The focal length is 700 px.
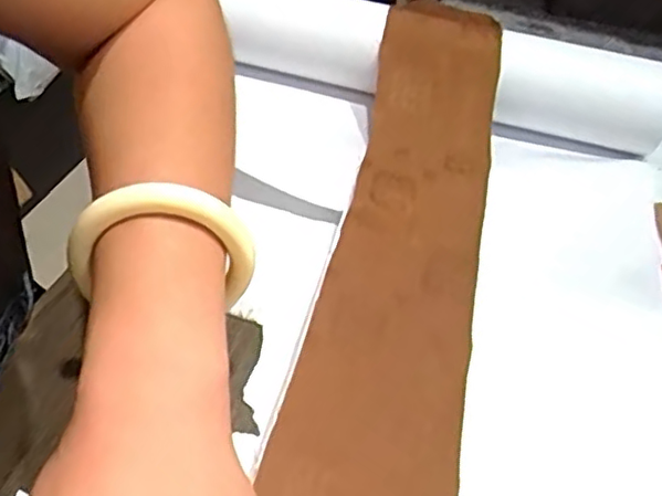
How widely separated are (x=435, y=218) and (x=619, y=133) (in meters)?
0.187

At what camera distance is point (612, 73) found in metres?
0.521

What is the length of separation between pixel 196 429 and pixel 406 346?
0.511 ft

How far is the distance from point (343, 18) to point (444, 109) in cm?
10.5

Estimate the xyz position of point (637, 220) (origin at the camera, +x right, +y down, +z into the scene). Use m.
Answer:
(0.204, -0.019, 0.481)

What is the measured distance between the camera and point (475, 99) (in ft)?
1.680

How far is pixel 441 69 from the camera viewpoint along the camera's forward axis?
21.09 inches

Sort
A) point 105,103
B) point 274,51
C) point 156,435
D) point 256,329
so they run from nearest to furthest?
point 156,435, point 105,103, point 256,329, point 274,51

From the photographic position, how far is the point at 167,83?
31.8 centimetres

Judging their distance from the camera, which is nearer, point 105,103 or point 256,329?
point 105,103

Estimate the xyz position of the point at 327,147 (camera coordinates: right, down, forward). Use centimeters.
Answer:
(-0.3, -7.8, 54.5)

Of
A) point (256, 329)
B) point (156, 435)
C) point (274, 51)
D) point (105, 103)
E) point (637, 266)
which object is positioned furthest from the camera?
point (274, 51)

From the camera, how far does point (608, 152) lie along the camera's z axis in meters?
0.543

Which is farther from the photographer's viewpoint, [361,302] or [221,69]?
[361,302]

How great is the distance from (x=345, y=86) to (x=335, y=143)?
0.164 feet

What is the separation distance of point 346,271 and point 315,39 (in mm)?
220

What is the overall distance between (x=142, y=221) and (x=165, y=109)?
0.068 metres

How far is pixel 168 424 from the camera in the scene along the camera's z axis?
0.243m

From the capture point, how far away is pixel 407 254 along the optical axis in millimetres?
425

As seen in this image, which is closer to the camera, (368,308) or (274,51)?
(368,308)

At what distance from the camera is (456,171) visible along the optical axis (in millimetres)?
482

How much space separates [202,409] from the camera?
0.250 meters

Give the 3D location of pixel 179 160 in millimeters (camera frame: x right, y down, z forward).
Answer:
(-70, -40, 322)
